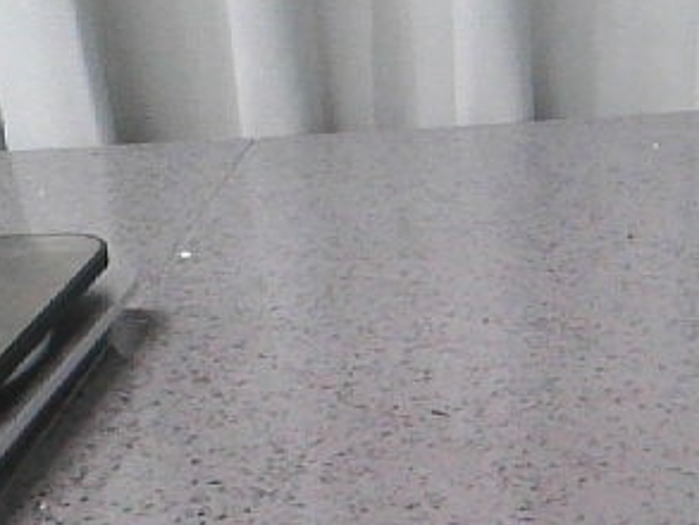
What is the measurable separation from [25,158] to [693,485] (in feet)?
1.676

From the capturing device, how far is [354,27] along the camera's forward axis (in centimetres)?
71.2

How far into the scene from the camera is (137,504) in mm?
329

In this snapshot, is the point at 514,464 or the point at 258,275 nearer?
the point at 514,464

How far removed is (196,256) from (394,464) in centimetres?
21.1

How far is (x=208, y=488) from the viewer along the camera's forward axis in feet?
1.094

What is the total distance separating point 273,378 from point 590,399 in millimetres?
107

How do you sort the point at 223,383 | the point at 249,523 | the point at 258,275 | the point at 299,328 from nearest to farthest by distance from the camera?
the point at 249,523 < the point at 223,383 < the point at 299,328 < the point at 258,275

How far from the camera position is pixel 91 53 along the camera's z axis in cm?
71.1

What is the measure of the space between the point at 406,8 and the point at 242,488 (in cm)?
43.5

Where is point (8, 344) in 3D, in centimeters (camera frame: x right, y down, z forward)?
(-10.1, 2.5, 35.4)

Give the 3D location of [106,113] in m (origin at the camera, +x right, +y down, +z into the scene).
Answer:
(-0.147, -0.090, 0.727)

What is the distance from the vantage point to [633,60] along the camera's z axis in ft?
2.300

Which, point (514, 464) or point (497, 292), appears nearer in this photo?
point (514, 464)

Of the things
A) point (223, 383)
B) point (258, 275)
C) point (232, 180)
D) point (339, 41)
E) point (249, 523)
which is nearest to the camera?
point (249, 523)

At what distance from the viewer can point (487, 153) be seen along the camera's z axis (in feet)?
2.103

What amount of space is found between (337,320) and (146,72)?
13.75 inches

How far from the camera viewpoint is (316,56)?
0.714 metres

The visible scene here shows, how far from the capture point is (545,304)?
1.424 feet

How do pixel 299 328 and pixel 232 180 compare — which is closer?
pixel 299 328

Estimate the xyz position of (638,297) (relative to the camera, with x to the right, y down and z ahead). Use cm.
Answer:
(10.8, 1.3, 43.3)

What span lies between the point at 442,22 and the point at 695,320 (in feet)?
1.115

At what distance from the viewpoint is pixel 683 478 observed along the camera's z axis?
1.030 ft
